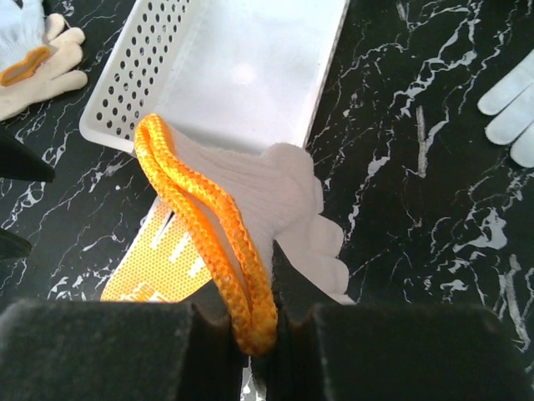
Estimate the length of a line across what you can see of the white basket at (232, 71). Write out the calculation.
True size ≈ 21.3 cm
Edges: (101, 76), (324, 76)
Size in the image = 324 - 101 = 223 px
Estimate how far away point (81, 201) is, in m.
0.38
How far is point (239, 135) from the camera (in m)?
0.37
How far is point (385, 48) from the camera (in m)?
0.37
